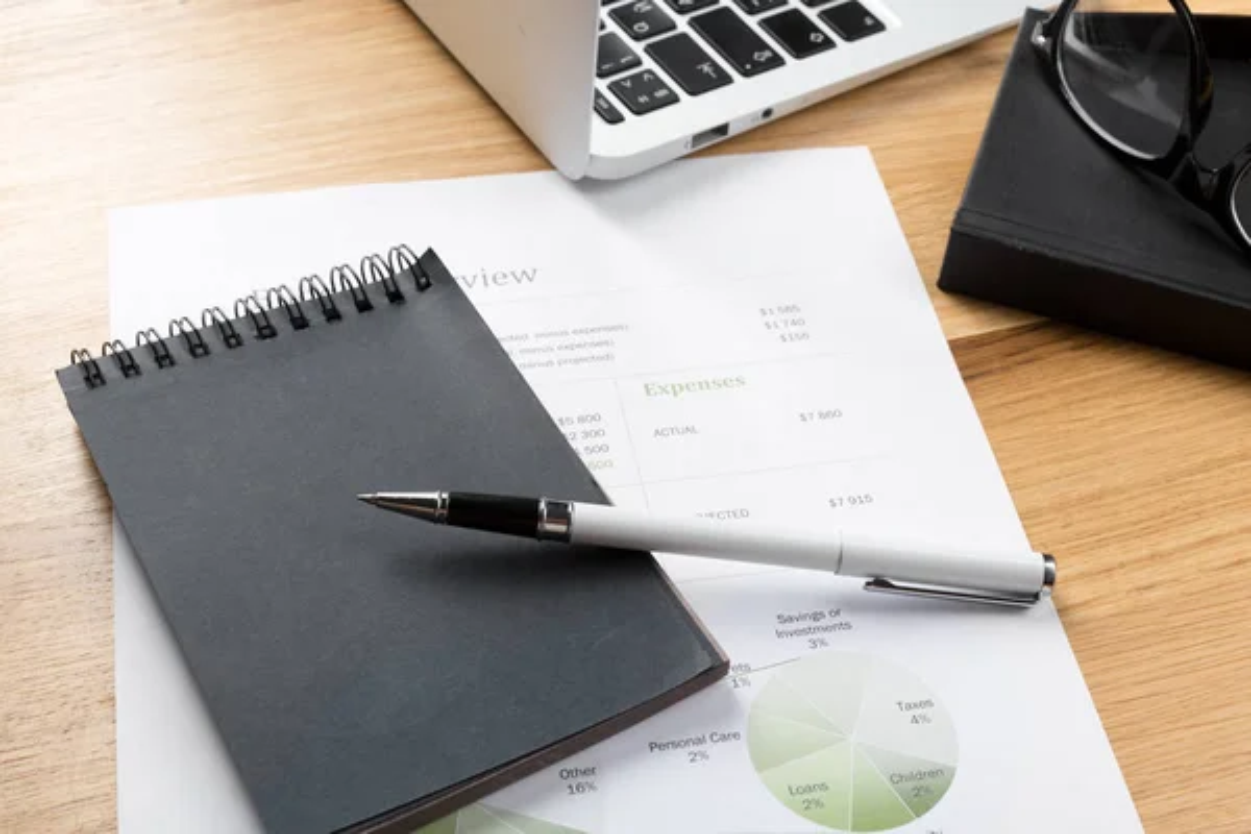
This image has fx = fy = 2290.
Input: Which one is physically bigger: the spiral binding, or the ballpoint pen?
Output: Larger one: the ballpoint pen.
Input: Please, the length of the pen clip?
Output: Maybe 38 mm.
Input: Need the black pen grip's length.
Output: Estimated 19 mm.
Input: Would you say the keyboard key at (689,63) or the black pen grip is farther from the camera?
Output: The keyboard key is further.
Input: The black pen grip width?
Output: About 8 mm.
